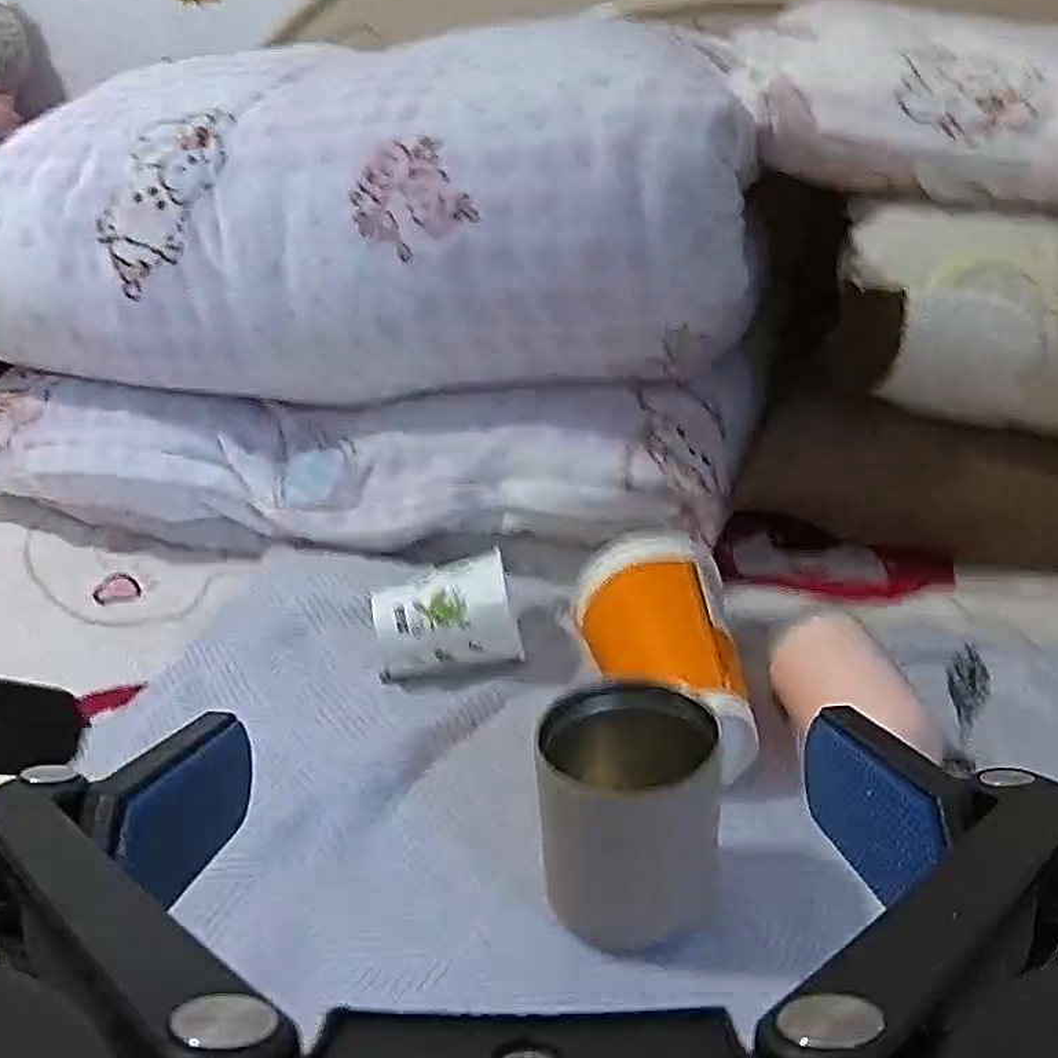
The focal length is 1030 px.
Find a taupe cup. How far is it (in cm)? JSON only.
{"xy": [622, 753], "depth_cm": 41.6}
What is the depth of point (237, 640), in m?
0.65
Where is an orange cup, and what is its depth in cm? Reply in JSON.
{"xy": [645, 597], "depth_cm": 54.3}
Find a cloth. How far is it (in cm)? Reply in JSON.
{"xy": [523, 200], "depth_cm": 58.0}
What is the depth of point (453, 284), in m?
0.61
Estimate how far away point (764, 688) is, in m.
0.57
